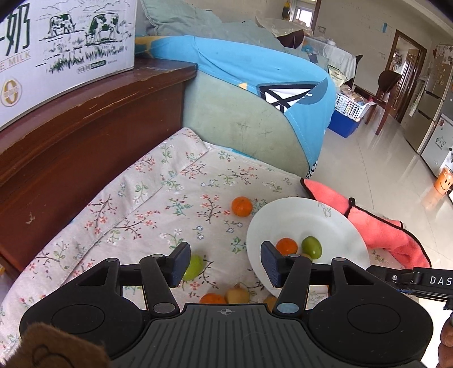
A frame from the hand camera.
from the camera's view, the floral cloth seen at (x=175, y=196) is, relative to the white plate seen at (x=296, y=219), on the left.
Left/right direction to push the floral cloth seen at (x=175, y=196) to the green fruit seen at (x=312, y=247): right.
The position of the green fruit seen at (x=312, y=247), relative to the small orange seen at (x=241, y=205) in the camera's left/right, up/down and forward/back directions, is 9.4 cm to the right, 5.6 cm down and 5.5 cm back.
